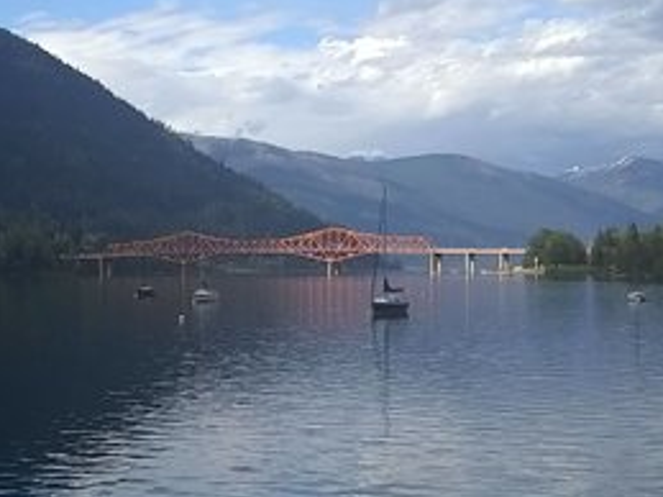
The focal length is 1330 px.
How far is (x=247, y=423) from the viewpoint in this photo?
65.0 m

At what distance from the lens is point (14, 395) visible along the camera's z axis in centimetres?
7469

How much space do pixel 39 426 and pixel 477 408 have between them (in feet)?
78.2

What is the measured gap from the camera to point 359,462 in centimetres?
5377

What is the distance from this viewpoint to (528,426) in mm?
64801

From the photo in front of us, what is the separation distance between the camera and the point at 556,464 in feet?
175

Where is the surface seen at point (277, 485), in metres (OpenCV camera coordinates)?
(-1.97, 8.54, 48.28)

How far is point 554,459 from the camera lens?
5458 centimetres

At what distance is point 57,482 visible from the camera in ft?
157

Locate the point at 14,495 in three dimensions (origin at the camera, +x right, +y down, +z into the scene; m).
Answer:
(-10.87, 8.47, 45.19)

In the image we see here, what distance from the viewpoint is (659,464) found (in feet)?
177

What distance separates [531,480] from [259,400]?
1112 inches

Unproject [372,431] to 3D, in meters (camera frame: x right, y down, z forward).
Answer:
(1.87, 8.56, 62.91)

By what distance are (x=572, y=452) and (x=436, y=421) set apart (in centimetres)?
1100

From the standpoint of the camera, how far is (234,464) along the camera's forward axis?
52499 mm

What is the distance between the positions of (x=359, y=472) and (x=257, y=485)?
4.81m
